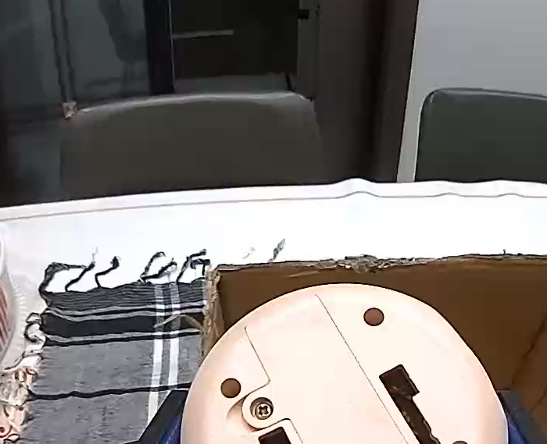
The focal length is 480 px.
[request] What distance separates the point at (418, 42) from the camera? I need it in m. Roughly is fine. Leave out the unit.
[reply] 1.3
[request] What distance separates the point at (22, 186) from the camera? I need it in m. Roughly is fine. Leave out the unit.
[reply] 1.7
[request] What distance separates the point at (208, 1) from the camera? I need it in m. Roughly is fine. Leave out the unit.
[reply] 3.0
